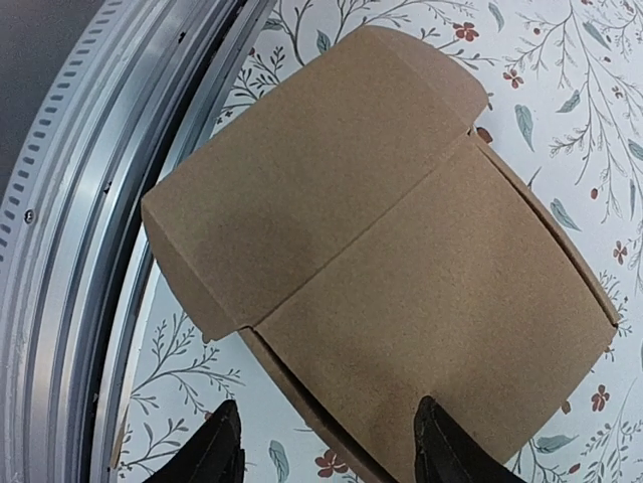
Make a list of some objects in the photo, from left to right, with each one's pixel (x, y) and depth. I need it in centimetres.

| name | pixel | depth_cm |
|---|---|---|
| silver metal frame | [75, 258] | 18.0 |
| brown cardboard box | [371, 252] | 10.9 |

